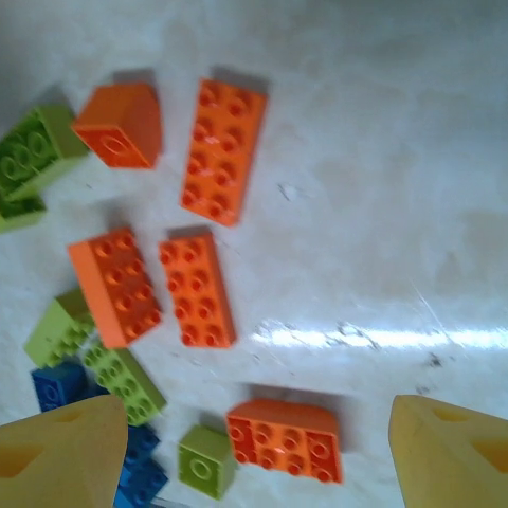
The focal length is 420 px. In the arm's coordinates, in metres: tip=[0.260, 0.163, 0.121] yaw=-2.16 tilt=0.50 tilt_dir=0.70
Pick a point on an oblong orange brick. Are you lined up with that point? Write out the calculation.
Oblong orange brick: pixel (287, 438)
Spot straight below the gripper: (372, 267)
Error right in the image ≈ -0.031 m
Error up in the image ≈ -0.090 m
Image right, in the arm's axes = (cos(yaw), sin(yaw)) = (cos(-2.16), sin(-2.16)) = (-0.556, -0.831)
Image up, in the arm's axes = (-sin(yaw), cos(yaw)) = (0.831, -0.556)
Move = error right × image right + error up × image up = -0.031 × (-0.556, -0.831) + (-0.090) × (0.831, -0.556) = (-0.058, 0.076) m
New position = tip + move = (0.260, 0.163) + (-0.058, 0.076) = (0.202, 0.239) m
Distance to move = √((-0.058)² + 0.076²) = 0.096 m
Lined up (within 0.02 m)? 0.096 ≥ 0.02, so no
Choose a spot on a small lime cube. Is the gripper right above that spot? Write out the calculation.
Small lime cube: pixel (204, 460)
Spot straight below the gripper: (372, 267)
Error right in the image ≈ -0.084 m
Error up in the image ≈ -0.130 m
Image right, in the arm's axes = (cos(yaw), sin(yaw)) = (cos(-2.16), sin(-2.16)) = (-0.556, -0.831)
Image up, in the arm's axes = (-sin(yaw), cos(yaw)) = (0.831, -0.556)
Move = error right × image right + error up × image up = -0.084 × (-0.556, -0.831) + (-0.130) × (0.831, -0.556) = (-0.061, 0.142) m
New position = tip + move = (0.260, 0.163) + (-0.061, 0.142) = (0.199, 0.305) m
Distance to move = √((-0.061)² + 0.142²) = 0.155 m
Lined up (within 0.02 m)? 0.155 ≥ 0.02, so no
